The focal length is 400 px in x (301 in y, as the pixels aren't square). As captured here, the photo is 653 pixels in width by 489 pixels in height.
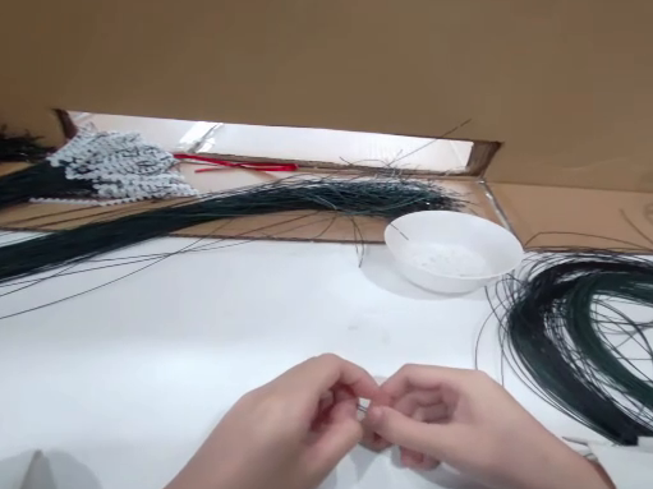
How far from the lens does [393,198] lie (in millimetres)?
441

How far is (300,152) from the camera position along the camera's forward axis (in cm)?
56.1

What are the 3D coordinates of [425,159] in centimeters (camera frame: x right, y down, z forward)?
(14.7, -16.4, 58.8)

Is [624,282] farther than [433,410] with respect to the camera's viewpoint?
Yes

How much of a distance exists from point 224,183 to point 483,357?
366mm

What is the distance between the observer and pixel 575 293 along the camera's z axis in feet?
1.049

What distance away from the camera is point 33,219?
41.8 cm

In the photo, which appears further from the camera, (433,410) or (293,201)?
(293,201)

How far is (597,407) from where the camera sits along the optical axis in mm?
225

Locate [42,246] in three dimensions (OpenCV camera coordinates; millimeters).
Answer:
(-227, 5, 375)

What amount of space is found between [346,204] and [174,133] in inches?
12.96

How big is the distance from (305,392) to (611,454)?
0.499 ft

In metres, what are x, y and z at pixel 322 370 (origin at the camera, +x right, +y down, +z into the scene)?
(-0.001, 0.082, 0.192)

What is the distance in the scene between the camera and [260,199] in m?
0.438

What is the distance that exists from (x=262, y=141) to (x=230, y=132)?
63 mm

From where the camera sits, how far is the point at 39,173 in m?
0.441

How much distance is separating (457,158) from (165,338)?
497mm

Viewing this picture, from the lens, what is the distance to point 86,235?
38.9cm

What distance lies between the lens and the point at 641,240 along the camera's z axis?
15.84 inches

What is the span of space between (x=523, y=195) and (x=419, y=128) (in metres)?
0.168
